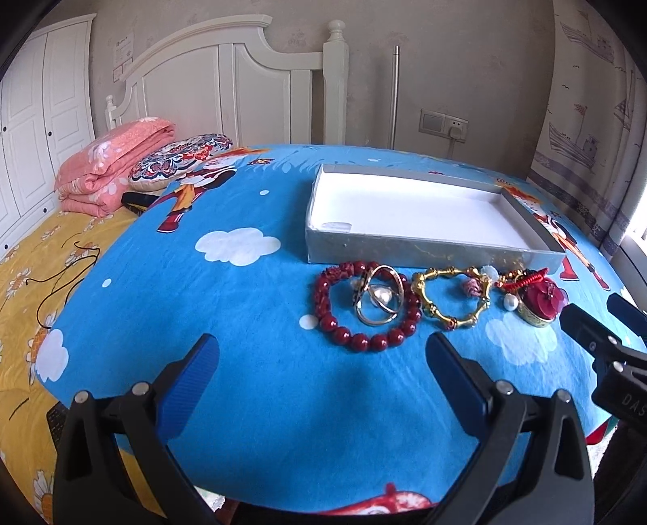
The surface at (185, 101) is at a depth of 812 mm.
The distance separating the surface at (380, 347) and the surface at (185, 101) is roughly 1228 mm.
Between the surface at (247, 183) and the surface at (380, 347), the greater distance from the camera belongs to the surface at (247, 183).
